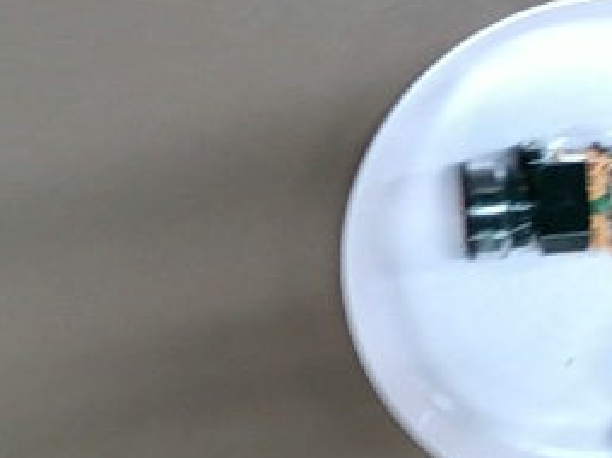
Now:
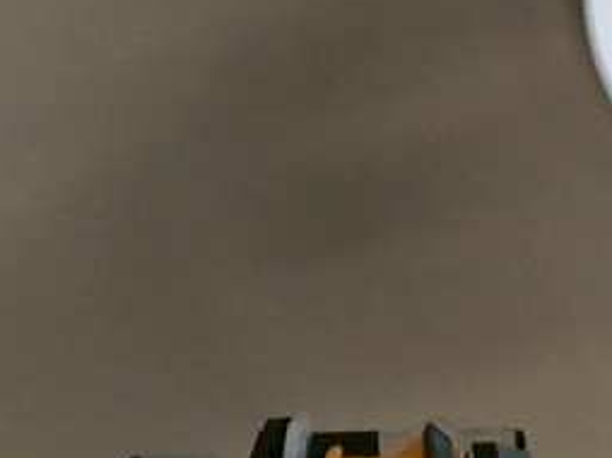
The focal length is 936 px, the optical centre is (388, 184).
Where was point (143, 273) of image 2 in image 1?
out of view
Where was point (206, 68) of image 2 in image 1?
out of view
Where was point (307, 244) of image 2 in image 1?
out of view
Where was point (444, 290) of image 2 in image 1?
out of view
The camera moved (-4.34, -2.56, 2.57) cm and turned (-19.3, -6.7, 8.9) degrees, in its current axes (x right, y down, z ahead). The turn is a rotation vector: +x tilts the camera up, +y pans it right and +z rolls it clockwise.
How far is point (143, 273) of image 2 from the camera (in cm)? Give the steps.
Match in image 1: out of view, so can't triangulate
Estimated depth ~ 38.5 cm
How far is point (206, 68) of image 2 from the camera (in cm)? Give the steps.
Match in image 1: out of view, so can't triangulate
Estimated depth ~ 33.5 cm
